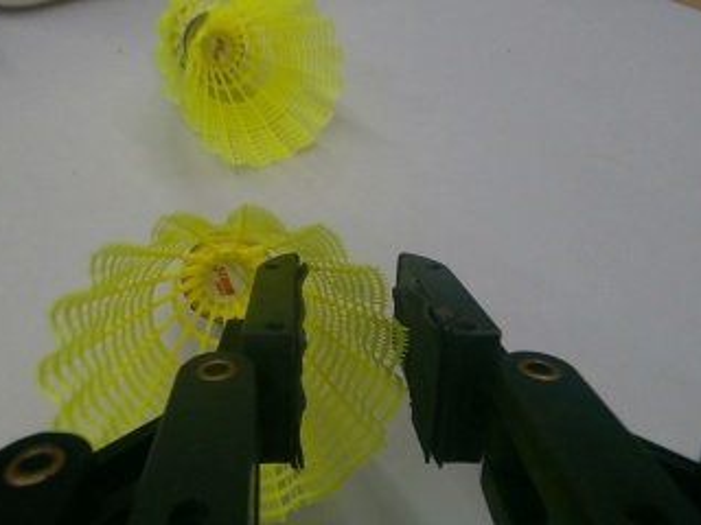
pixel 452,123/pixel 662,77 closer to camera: Pixel 452,123
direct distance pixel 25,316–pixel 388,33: 23.1 cm
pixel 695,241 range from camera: 18.3 cm
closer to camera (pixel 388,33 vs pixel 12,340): Pixel 12,340
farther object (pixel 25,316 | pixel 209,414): Pixel 25,316
